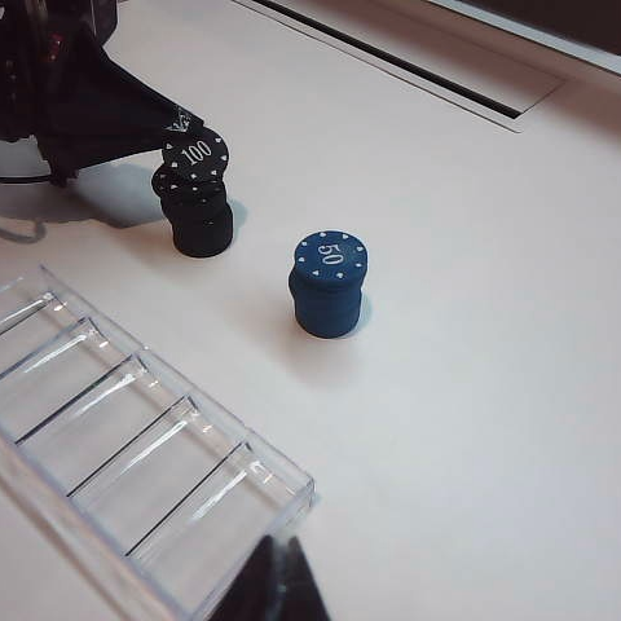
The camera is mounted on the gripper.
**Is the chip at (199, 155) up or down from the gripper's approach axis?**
down

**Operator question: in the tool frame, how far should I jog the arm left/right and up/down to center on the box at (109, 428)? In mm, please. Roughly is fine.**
109 left, then 127 down

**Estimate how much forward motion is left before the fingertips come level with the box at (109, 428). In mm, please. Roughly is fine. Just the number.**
160

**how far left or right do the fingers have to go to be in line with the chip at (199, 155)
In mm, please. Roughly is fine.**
79 left

